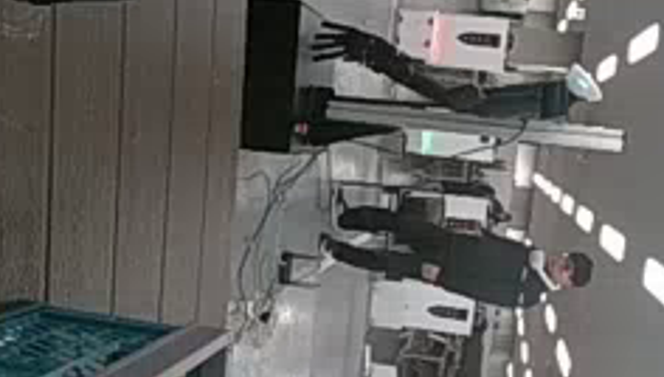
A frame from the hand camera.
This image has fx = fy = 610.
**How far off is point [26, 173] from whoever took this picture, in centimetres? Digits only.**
48.6

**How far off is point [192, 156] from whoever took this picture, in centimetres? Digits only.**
72.5

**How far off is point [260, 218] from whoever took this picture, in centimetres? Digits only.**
308.8

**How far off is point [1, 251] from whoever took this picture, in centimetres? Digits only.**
47.0

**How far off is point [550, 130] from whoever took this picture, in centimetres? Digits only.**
229.4

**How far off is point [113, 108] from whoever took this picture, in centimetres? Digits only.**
57.9

